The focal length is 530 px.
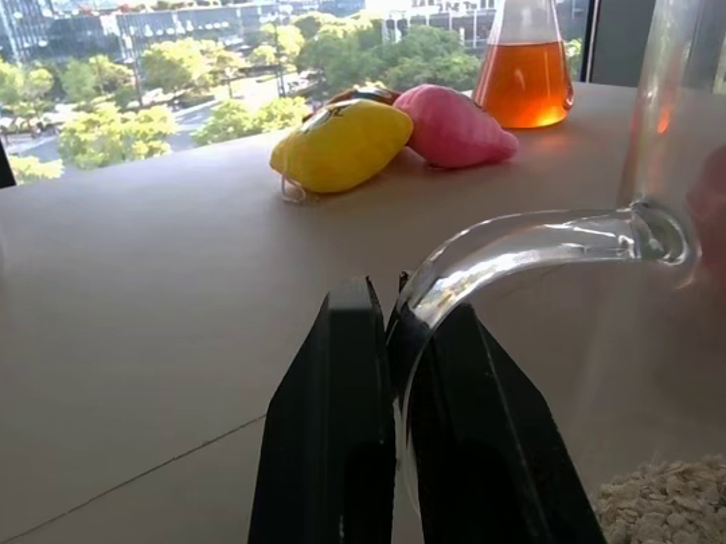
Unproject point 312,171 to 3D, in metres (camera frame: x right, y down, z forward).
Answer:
(-0.035, -0.070, 0.364)

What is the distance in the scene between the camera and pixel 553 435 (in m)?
0.066

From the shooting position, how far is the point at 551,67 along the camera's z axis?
1.593ft

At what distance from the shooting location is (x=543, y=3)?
47.5cm

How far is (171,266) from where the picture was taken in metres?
0.304

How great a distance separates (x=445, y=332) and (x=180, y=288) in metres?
0.230

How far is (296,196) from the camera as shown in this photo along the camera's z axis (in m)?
0.396

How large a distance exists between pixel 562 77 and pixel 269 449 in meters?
0.517

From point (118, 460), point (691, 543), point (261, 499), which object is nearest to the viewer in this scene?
point (261, 499)

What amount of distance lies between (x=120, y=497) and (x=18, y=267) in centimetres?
22.4

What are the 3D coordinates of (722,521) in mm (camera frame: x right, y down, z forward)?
(86, 60, 130)

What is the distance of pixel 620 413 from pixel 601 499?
0.037 metres

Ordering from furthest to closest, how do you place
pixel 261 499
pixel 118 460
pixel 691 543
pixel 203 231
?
pixel 203 231, pixel 118 460, pixel 691 543, pixel 261 499

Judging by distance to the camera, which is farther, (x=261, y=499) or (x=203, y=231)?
(x=203, y=231)

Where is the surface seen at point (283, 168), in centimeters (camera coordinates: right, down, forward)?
(-5.8, -7.5, 37.9)

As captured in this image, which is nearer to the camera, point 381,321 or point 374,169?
point 381,321

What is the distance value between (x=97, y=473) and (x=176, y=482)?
0.092 ft

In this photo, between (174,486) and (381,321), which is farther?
(174,486)

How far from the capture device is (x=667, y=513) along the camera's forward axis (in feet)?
0.433

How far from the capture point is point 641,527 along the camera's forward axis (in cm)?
12.9

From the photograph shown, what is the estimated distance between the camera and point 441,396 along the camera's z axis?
0.221 ft

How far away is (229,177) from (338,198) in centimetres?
12.6

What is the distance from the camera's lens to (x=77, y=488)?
161 millimetres
